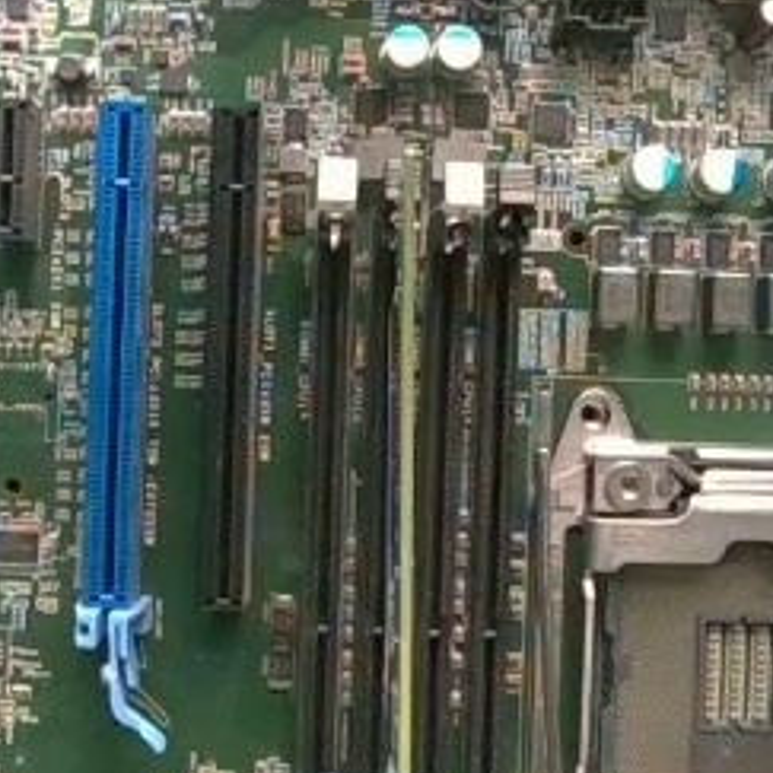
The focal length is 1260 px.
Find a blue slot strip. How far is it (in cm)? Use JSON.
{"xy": [112, 615], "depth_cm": 21.9}
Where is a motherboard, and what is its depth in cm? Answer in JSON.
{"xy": [198, 367], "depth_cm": 23.5}
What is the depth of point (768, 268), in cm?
23.5
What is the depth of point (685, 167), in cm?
23.6
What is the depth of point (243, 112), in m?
0.224
